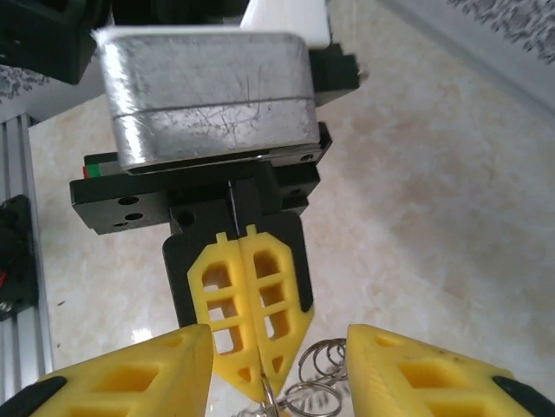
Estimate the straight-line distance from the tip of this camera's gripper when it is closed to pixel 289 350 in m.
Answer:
0.039

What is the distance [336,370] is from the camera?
0.353m

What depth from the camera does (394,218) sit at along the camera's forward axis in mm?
428

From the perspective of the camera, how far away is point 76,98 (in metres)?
0.674

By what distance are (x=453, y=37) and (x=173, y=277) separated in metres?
0.657

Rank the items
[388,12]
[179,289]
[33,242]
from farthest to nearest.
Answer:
[388,12] → [33,242] → [179,289]

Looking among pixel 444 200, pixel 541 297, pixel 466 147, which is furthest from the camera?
pixel 466 147

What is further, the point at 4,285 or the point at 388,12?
the point at 388,12

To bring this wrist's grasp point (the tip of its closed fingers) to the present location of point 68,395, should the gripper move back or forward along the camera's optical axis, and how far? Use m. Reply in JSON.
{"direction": "back", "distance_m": 0.034}

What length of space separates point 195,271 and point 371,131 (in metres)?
0.441

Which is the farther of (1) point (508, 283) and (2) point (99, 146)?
(2) point (99, 146)

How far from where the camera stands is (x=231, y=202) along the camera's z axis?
128 mm

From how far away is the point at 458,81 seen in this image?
524 mm

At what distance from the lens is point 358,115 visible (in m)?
0.521

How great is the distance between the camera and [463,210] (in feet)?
1.372

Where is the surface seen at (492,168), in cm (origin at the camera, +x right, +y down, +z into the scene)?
(28.1, -5.7, 44.1)

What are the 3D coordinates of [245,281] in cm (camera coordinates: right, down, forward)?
(-1.2, 2.5, 12.4)

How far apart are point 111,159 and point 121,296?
1.176 ft

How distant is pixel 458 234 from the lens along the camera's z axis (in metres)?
0.404

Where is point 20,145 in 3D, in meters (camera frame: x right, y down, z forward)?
(-0.468, -0.121, 0.614)

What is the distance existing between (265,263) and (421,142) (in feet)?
1.375

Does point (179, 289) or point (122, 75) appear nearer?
point (122, 75)

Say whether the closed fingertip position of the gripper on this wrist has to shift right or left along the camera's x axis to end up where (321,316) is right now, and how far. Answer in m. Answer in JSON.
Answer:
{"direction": "right", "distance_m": 0.048}

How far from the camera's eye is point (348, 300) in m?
0.387

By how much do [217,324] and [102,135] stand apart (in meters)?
0.579

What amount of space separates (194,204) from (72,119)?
2.082 ft

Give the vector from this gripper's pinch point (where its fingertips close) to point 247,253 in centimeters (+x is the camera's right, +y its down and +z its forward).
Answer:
(-1.2, -2.0, 3.1)
